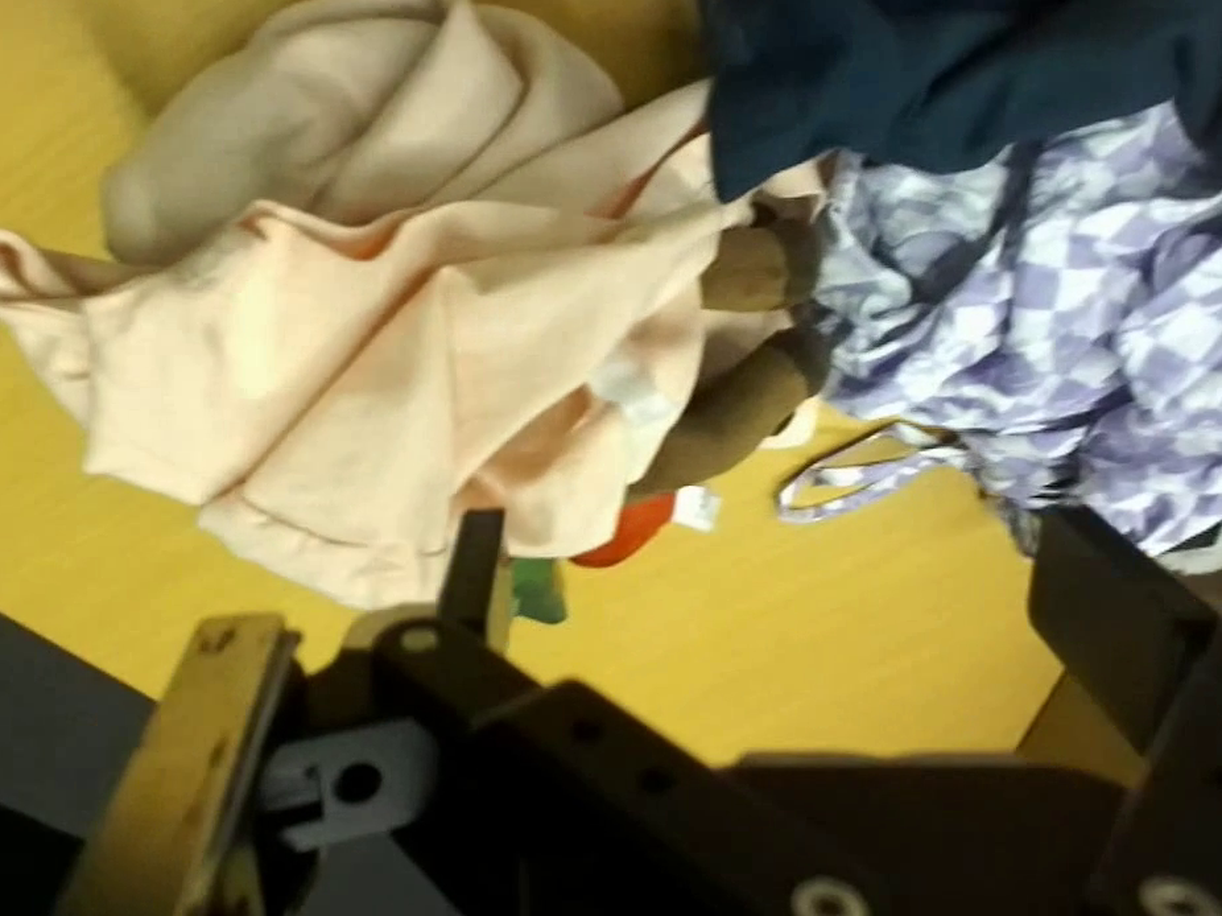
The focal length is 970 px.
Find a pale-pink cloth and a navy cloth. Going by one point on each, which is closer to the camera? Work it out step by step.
Pale-pink cloth: pixel (401, 350), depth ≈ 24.2 cm
Navy cloth: pixel (917, 66), depth ≈ 29.5 cm
Depths: 24.2 < 29.5
Closer to the camera: pale-pink cloth
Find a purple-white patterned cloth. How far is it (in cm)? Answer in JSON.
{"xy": [1123, 353], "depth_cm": 33.4}
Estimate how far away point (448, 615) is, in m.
0.123
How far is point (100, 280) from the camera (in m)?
0.243
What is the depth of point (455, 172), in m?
0.267
